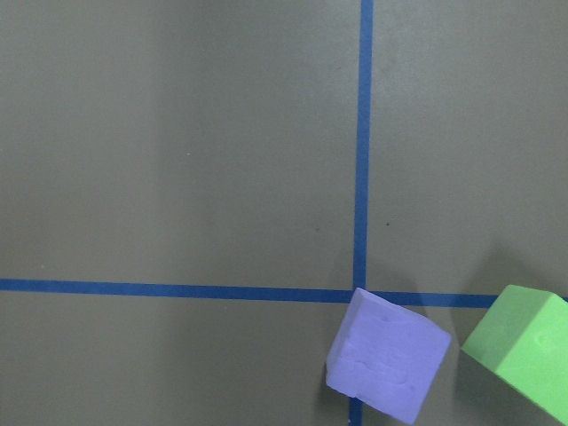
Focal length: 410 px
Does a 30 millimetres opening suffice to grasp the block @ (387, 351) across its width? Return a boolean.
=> false
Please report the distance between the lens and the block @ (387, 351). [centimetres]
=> I'd say 25.7 centimetres.
